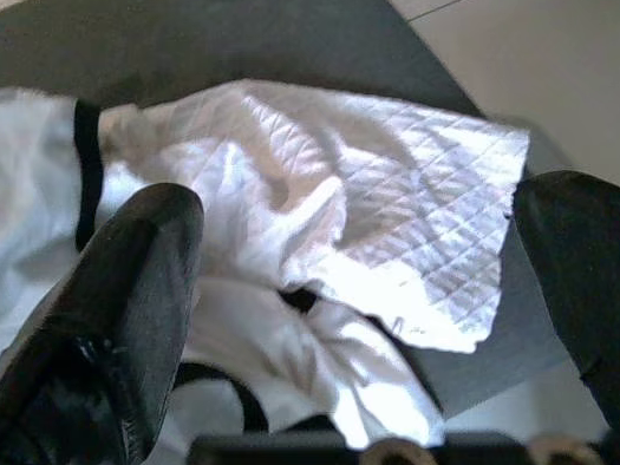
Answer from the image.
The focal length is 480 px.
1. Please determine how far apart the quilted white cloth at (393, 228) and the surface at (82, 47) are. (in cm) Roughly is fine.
40 cm
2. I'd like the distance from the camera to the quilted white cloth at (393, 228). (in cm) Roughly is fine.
23 cm
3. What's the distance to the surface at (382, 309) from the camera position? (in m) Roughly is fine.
0.22 m
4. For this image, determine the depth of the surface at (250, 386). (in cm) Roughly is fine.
18 cm
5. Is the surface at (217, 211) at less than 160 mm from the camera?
no
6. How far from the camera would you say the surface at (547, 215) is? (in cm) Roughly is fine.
9 cm
